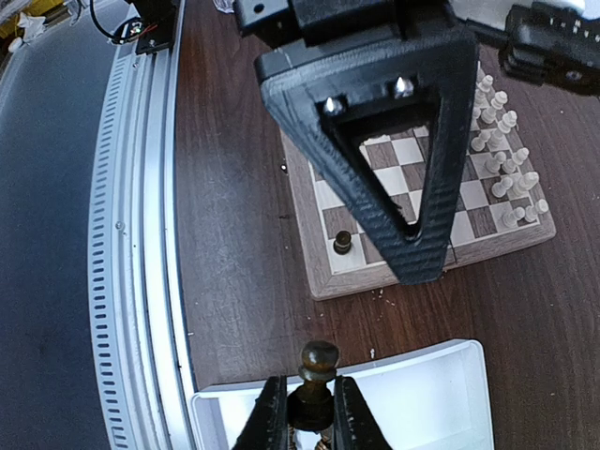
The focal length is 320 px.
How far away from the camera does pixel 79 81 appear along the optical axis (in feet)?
1.408

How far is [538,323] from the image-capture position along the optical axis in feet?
0.916

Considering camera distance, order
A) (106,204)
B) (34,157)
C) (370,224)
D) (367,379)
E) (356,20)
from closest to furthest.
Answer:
(356,20) → (370,224) → (367,379) → (106,204) → (34,157)

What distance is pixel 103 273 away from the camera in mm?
322

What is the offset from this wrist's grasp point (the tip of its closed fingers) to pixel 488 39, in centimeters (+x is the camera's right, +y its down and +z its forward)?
(7.7, -13.2, 1.2)

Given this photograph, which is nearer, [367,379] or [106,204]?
[367,379]

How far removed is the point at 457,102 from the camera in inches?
3.04

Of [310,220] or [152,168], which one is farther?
[152,168]

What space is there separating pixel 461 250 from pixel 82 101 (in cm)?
58.0

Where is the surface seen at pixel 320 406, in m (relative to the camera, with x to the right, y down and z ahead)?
(0.005, 0.058, 0.089)

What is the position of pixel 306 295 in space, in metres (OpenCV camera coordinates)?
(0.001, 0.072, 0.308)

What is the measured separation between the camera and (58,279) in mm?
322

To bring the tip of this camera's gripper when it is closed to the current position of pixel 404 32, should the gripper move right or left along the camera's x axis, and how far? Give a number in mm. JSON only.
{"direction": "right", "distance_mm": 28}

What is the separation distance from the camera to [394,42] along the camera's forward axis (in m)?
0.075

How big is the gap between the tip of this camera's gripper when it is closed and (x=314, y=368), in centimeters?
1.7

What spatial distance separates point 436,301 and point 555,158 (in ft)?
0.894

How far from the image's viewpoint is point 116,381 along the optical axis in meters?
0.283

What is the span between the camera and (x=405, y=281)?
0.338 ft

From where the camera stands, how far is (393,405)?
266 millimetres

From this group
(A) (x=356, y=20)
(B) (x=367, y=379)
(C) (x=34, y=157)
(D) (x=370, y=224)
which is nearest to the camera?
(A) (x=356, y=20)

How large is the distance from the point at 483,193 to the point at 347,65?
285 mm

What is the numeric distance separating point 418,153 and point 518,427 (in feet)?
1.086

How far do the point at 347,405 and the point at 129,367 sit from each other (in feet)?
1.038

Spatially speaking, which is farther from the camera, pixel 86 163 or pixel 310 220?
pixel 86 163

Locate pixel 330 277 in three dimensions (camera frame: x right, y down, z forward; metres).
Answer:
(0.023, 0.049, 0.287)

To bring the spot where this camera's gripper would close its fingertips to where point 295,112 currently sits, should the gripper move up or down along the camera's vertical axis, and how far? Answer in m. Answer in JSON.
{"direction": "up", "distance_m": 0.087}

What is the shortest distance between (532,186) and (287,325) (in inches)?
11.57
